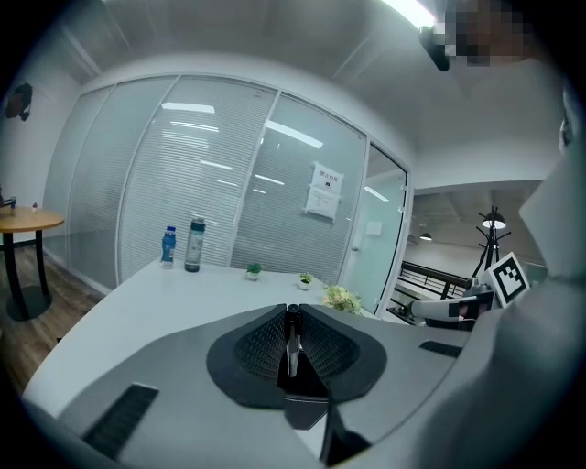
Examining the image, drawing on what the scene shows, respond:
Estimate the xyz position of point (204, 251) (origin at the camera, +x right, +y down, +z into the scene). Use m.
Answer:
(-0.694, 0.125, 0.976)

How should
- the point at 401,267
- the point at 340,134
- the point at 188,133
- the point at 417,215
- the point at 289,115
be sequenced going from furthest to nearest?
the point at 417,215, the point at 401,267, the point at 340,134, the point at 289,115, the point at 188,133

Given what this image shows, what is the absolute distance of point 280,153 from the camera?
1.094 m

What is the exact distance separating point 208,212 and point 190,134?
721 mm

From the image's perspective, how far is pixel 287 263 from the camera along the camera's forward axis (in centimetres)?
120.4

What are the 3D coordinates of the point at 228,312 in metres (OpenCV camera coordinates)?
(-0.208, 0.249, 0.388)

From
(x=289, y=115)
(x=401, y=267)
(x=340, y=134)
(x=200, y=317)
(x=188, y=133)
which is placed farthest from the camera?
(x=401, y=267)

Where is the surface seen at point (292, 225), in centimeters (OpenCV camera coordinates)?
(-0.4, -8.4, 118.7)

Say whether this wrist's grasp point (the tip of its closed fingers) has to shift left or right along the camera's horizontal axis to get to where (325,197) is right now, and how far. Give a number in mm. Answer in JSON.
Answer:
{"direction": "right", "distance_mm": 296}

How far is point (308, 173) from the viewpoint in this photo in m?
1.182

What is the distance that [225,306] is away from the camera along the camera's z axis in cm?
41.5

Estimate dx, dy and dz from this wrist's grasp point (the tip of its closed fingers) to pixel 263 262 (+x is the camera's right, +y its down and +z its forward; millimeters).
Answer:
(-259, 174, 1031)

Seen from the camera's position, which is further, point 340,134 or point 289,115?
point 340,134

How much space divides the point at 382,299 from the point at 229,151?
2.492m

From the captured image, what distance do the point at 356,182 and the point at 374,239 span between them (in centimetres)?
98.4

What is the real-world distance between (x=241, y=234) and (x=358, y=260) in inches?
69.41

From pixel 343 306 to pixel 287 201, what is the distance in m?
0.899

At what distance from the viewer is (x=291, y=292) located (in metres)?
0.661

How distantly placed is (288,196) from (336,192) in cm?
48.0

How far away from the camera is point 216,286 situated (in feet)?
1.730

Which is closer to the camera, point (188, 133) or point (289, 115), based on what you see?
point (188, 133)

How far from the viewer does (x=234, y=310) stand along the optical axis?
1.346 ft

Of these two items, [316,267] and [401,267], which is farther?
[401,267]

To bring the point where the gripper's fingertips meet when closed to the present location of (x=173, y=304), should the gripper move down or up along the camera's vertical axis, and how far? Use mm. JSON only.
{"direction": "down", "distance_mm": 159}

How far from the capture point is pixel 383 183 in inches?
71.12

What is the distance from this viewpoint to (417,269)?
1523 millimetres

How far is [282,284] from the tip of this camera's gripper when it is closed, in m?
0.665
